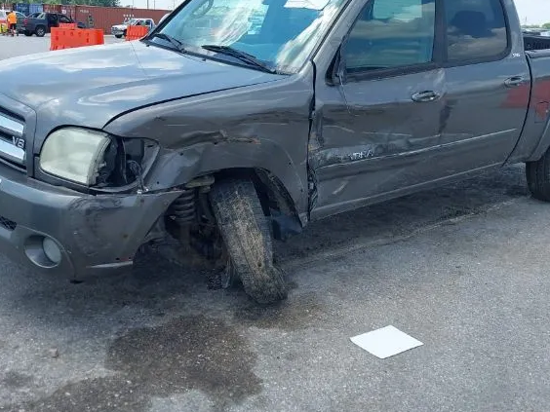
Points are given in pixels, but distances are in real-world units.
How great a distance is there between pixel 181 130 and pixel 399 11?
1800mm

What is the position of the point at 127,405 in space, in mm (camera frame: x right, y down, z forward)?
(-589, 796, 2901)

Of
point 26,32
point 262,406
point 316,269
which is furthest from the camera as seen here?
point 26,32

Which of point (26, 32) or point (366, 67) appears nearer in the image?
point (366, 67)

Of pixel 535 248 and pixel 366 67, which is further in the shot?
pixel 535 248

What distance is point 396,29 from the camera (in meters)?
4.29

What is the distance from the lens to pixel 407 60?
14.2ft

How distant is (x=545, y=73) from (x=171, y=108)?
340 centimetres

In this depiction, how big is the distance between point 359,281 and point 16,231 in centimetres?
195

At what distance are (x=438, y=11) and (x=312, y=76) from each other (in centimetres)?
130

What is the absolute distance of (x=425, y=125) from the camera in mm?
4433

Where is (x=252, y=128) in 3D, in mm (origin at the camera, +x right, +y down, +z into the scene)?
(-113, -386, 3510)

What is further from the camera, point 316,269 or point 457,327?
point 316,269

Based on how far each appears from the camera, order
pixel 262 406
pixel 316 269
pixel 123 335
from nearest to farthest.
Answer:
1. pixel 262 406
2. pixel 123 335
3. pixel 316 269

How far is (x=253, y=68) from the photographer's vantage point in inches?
151

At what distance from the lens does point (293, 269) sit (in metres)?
4.39

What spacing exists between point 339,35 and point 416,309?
1571mm

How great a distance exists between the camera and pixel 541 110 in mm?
5464

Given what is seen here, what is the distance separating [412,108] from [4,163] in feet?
7.64

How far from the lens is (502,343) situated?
357cm

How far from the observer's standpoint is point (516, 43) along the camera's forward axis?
17.0 feet

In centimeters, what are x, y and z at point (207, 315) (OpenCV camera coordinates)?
(-35, 56, 370)

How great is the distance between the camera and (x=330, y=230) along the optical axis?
16.8 ft
